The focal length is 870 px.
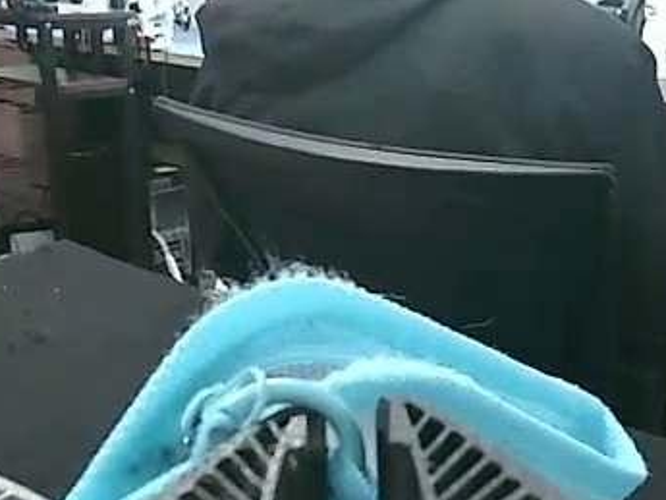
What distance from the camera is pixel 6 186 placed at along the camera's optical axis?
7.642ft

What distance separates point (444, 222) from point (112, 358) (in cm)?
27.2

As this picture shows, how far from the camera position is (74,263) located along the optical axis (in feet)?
2.415

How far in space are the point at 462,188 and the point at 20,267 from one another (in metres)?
0.358

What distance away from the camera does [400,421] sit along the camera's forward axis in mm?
127

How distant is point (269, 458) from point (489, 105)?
2.069 feet

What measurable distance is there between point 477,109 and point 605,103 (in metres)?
0.105

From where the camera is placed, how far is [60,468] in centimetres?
46.6

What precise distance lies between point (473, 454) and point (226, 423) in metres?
0.044

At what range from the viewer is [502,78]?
71.7 cm

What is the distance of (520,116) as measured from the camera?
71.2 centimetres

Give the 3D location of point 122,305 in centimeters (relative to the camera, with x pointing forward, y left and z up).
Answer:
(65.7, 15.2, -4.1)

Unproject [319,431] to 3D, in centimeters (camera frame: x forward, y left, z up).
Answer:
(13.2, 0.2, -2.7)

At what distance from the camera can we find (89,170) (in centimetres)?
219.4

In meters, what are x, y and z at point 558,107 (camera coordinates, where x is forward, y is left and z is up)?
(0.706, -0.185, 0.118)

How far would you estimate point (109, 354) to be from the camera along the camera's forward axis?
0.586 meters

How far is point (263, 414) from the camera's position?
0.139 metres

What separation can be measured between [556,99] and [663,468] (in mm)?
355
